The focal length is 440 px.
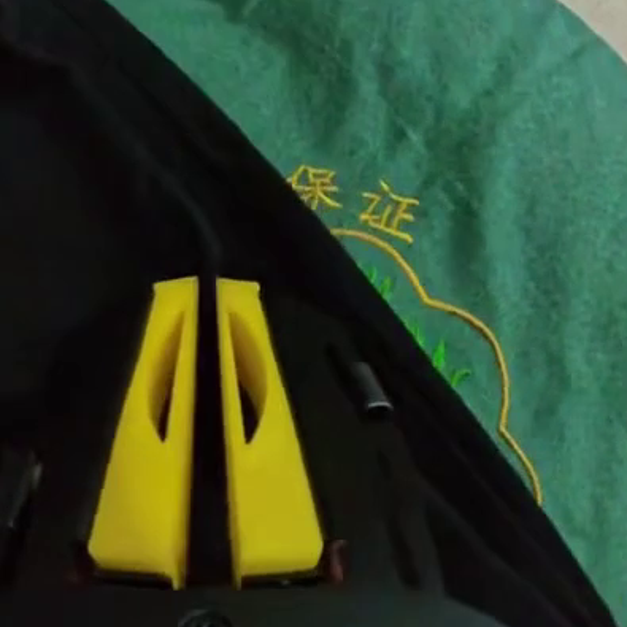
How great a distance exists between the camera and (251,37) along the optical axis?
0.228 m

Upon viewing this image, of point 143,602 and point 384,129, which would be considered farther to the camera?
point 384,129

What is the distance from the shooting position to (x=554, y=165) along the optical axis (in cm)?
21.4

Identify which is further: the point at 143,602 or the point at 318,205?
the point at 318,205

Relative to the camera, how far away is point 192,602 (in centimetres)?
4.8

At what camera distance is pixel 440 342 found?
0.194 m

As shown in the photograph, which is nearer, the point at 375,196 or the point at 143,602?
the point at 143,602

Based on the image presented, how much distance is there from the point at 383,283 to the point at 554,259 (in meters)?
0.092

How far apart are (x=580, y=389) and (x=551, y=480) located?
44mm

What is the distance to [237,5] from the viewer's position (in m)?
0.232

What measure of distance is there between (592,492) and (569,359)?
0.215ft

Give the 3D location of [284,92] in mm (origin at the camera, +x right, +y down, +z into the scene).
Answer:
(-12, -116, 218)

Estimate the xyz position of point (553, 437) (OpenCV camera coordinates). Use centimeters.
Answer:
(11.3, 5.7, 19.2)

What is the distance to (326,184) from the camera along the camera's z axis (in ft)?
0.676

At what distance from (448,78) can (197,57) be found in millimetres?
139

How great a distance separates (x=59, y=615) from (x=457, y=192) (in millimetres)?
219

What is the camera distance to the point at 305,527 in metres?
0.066

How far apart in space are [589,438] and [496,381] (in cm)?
6.1

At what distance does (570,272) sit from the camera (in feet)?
0.678

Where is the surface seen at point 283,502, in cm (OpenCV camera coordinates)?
(-0.4, 3.1, 6.9)

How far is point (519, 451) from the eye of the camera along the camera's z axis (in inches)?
7.35
